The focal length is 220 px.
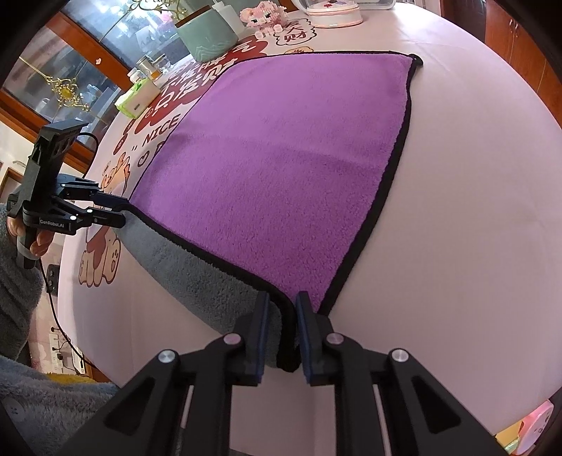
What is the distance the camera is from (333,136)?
0.505 feet

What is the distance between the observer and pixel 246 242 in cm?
15.3

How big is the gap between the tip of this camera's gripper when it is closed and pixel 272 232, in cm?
4.8

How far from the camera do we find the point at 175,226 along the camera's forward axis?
0.612ft

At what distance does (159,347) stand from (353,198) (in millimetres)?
211

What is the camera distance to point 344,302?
123 millimetres

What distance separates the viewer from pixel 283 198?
0.503ft

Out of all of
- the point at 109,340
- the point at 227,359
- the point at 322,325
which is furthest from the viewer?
the point at 109,340

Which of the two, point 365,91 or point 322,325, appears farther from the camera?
point 365,91

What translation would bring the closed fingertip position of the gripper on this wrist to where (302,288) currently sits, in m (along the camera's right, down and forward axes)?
(0.012, -0.008, 0.000)

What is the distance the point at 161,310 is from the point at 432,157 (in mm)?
267

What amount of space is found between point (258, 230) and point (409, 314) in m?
0.115

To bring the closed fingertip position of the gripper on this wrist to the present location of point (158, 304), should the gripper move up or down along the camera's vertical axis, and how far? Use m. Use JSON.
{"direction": "down", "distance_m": 0.024}

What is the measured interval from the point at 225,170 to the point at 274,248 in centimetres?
9.2

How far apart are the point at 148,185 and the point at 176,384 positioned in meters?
0.255

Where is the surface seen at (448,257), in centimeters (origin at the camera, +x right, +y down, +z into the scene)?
(10.5, 1.0, 10.5)

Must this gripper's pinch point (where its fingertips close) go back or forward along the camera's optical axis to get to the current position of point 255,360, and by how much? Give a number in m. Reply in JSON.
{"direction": "back", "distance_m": 0.064}

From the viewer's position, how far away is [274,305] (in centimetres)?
12.2

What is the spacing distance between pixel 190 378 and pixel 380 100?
229 millimetres

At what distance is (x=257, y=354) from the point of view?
0.068 m

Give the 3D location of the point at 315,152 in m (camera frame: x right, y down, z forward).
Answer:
(0.026, -0.069, 0.156)

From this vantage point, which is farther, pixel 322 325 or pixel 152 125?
pixel 152 125

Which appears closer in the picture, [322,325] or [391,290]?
[322,325]

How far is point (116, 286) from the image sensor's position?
0.214 meters

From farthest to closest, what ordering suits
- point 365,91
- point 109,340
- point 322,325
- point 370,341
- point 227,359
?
point 109,340
point 365,91
point 370,341
point 322,325
point 227,359

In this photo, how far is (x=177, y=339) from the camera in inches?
6.23

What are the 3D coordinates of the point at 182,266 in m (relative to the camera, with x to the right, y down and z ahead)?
(-0.077, 0.020, 0.155)
